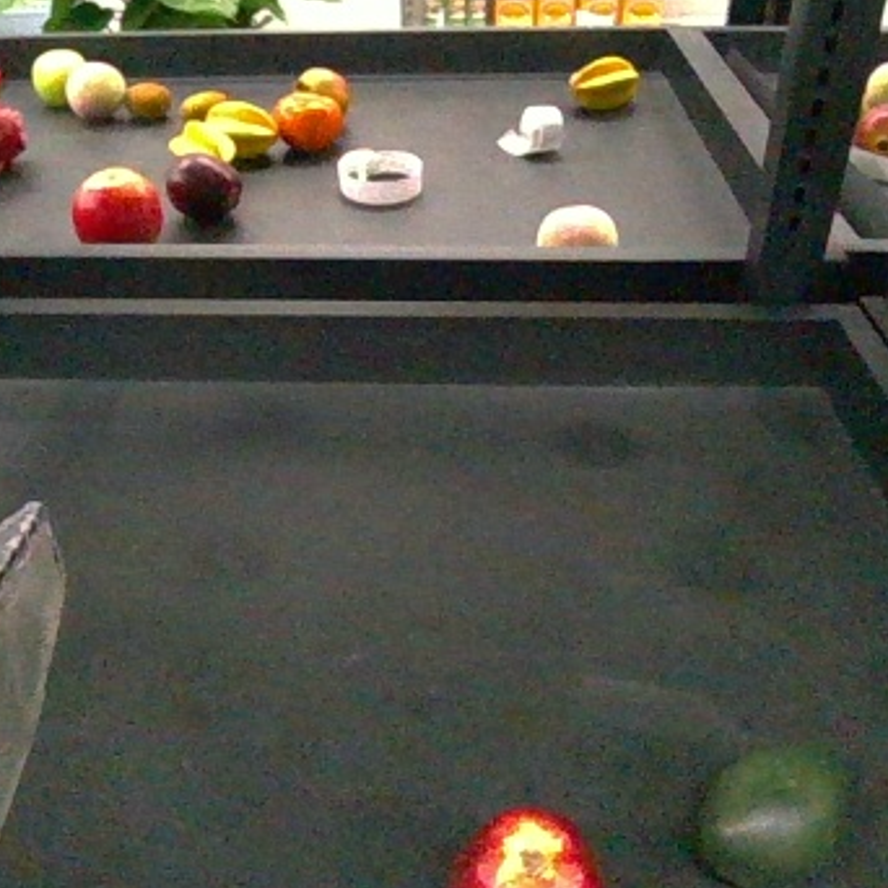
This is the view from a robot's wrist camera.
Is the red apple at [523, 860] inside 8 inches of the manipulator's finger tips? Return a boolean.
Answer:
False
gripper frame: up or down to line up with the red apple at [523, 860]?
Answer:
Down
